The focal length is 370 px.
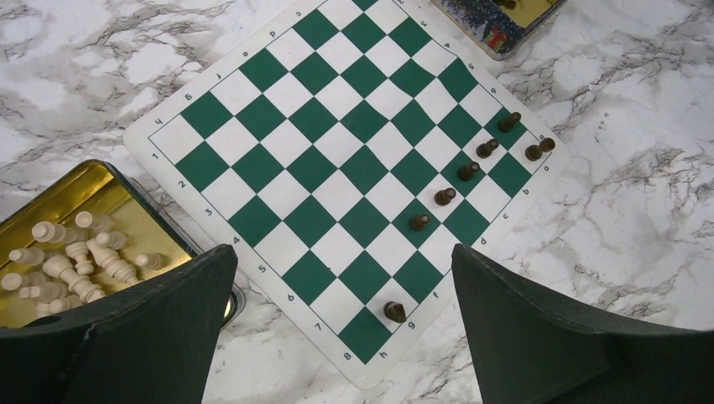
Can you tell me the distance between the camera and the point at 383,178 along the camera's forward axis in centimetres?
36.7

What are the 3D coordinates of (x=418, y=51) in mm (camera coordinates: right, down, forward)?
(65, -171, 402)

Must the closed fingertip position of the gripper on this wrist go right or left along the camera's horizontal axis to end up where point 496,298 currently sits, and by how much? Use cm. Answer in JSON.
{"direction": "right", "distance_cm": 4.6}

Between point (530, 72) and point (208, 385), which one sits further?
point (530, 72)

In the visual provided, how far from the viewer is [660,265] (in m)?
0.39

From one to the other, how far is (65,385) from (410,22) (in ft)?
1.42

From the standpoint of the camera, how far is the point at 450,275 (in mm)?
357

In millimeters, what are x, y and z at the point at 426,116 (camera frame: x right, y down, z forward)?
(70, -95, 387)

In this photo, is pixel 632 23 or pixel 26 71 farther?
pixel 632 23

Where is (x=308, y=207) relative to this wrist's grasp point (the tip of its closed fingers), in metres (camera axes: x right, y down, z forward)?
(-0.043, -0.018, 0.203)

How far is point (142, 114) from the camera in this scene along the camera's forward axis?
0.35 metres

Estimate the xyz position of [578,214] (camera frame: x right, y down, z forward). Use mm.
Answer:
(235, 9, 389)

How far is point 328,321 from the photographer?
334 millimetres

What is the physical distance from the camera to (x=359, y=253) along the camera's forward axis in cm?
35.0

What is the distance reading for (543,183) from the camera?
390mm

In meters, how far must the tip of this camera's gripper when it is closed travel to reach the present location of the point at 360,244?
0.20

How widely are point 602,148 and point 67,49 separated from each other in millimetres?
572

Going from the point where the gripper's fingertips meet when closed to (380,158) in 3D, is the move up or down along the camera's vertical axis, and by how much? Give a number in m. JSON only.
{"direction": "up", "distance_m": 0.067}

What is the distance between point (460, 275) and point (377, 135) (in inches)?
10.20

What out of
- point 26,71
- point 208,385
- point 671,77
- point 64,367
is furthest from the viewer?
point 671,77

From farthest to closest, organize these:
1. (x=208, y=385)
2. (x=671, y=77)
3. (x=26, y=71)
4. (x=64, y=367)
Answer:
(x=671, y=77), (x=26, y=71), (x=208, y=385), (x=64, y=367)

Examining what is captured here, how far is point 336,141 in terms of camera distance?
36.9cm

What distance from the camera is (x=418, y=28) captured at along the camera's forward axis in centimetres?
40.8

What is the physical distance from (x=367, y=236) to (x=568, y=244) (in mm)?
215

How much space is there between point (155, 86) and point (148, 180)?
9.7 centimetres

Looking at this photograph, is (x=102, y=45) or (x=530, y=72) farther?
(x=530, y=72)

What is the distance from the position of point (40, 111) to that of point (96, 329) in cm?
38.5
